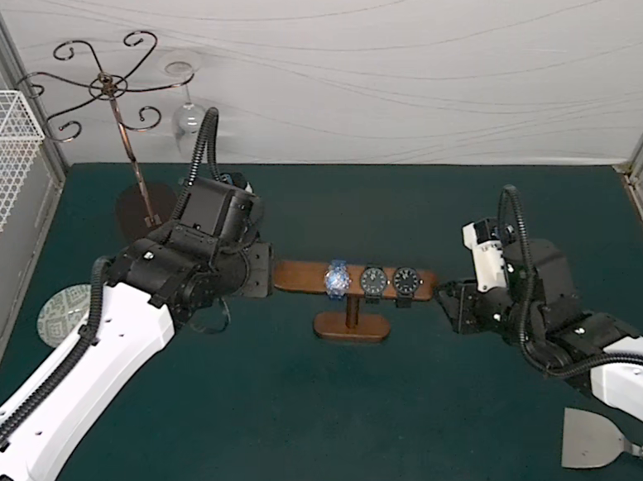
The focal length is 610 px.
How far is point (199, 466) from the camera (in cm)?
85.6
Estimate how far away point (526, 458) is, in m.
0.863
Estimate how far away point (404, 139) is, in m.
1.222
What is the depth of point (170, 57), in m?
0.926
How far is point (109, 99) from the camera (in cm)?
91.0
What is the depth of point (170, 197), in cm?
117.1
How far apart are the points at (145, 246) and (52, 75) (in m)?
0.513
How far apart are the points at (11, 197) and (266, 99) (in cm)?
54.0
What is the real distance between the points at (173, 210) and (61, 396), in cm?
71.9
